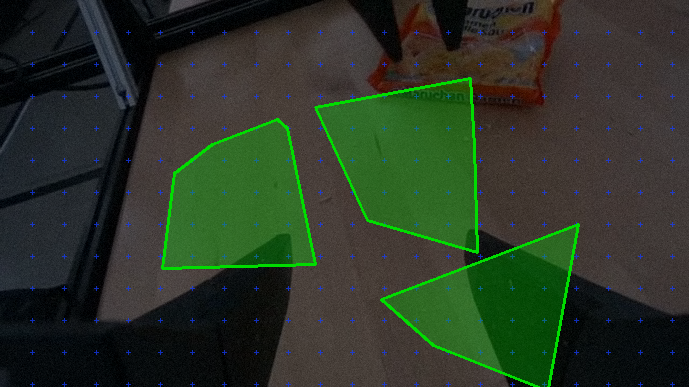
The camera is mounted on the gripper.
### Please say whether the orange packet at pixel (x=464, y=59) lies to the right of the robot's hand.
yes

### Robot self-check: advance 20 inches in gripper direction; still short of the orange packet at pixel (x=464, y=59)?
no

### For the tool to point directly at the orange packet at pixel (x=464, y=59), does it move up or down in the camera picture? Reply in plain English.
From the wrist cam's viewpoint, getting the tool on the orange packet at pixel (x=464, y=59) means going up.

